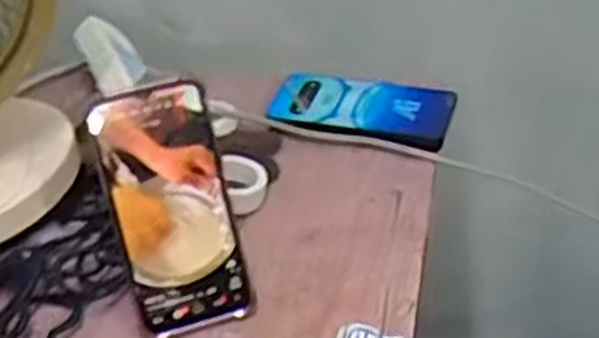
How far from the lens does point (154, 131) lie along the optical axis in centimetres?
57.2

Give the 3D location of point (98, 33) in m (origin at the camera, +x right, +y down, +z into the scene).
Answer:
(-0.190, -0.129, 0.835)

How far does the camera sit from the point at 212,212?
589 mm

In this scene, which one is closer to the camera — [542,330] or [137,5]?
[137,5]

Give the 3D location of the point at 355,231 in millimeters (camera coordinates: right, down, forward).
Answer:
(43, 48, 679)

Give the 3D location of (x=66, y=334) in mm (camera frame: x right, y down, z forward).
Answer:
(-159, 112, 607)

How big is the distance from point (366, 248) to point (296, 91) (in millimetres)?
194

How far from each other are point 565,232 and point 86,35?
69.4cm

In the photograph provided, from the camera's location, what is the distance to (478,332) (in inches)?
51.73

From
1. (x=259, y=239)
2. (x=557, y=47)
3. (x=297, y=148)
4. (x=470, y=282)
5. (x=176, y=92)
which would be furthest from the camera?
(x=470, y=282)

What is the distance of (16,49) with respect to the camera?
618 millimetres

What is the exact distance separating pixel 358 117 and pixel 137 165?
0.255m

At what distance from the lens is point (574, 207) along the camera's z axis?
1.140 metres

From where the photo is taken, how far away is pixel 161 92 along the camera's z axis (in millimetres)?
567

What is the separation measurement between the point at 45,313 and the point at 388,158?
296 mm

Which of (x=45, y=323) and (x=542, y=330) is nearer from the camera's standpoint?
(x=45, y=323)

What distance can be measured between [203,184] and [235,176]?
142 millimetres

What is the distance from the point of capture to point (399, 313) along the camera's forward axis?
60.1 centimetres

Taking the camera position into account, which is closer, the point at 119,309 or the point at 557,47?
the point at 119,309

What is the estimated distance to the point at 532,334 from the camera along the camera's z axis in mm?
1299

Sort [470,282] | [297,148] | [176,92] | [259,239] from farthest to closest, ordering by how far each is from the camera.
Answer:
[470,282] → [297,148] → [259,239] → [176,92]

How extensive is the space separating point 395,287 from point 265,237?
0.369ft

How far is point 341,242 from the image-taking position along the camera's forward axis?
26.50 inches
